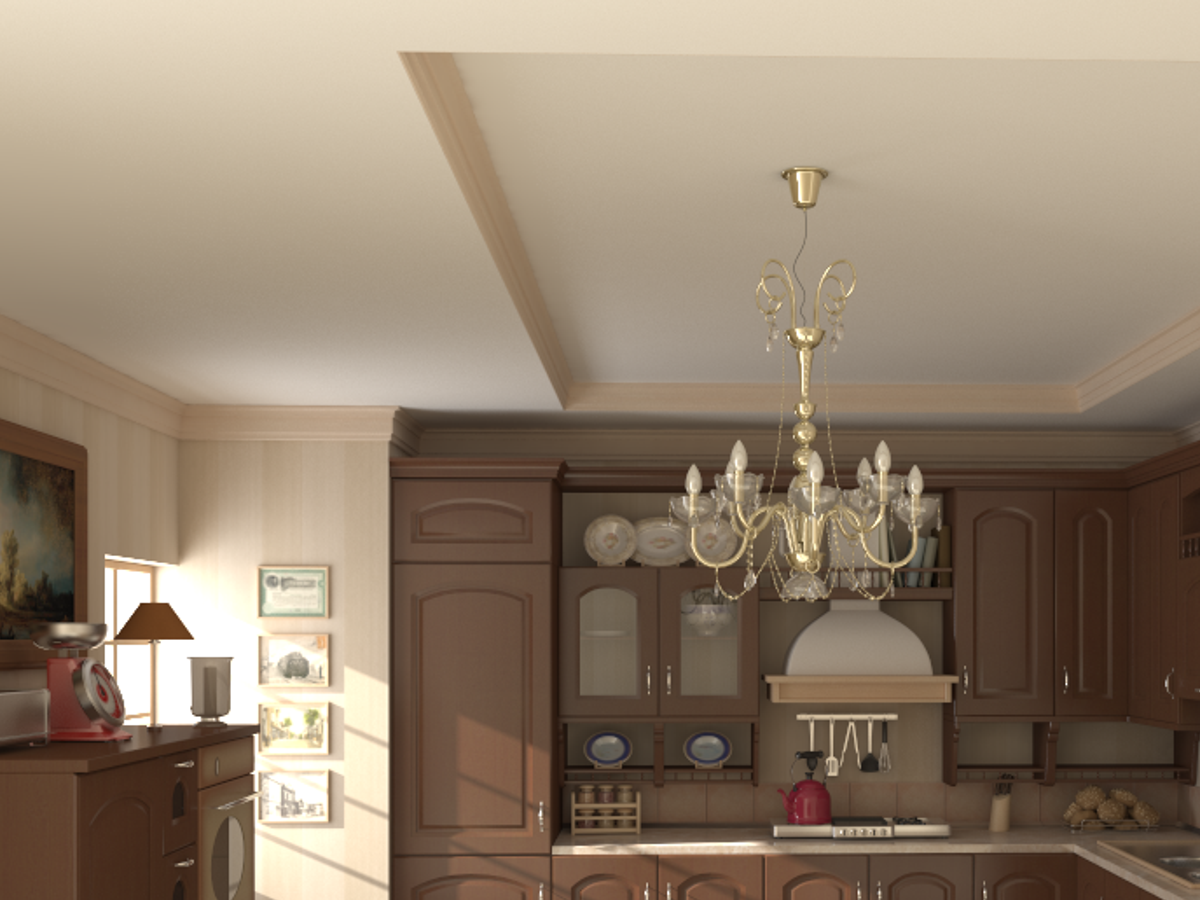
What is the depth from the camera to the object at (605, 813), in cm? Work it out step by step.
Edges: (570, 809), (641, 809)
True span across the view ≈ 29.1 cm
Span in the image = 641 - 570 = 71 px
Focal length ≈ 1550 px
Distance = focal length × true span / span in the image = 1550 × 29.1 / 71 = 635.3 cm
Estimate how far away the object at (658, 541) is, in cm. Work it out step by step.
Edges: (634, 553), (688, 553)
True span across the view ≈ 22.4 cm
Span in the image = 688 - 634 = 54 px
Distance = focal length × true span / span in the image = 1550 × 22.4 / 54 = 643.0 cm
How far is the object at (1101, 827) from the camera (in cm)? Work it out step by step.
Edges: (1069, 830), (1154, 828)
True span across the view ≈ 34.8 cm
Span in the image = √((1154 - 1069)² + (830 - 828)²) = 85 px
Distance = focal length × true span / span in the image = 1550 × 34.8 / 85 = 634.6 cm
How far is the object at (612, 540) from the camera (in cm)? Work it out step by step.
Edges: (583, 540), (635, 540)
True span across the view ≈ 21.2 cm
Span in the image = 635 - 583 = 52 px
Distance = focal length × true span / span in the image = 1550 × 21.2 / 52 = 631.9 cm
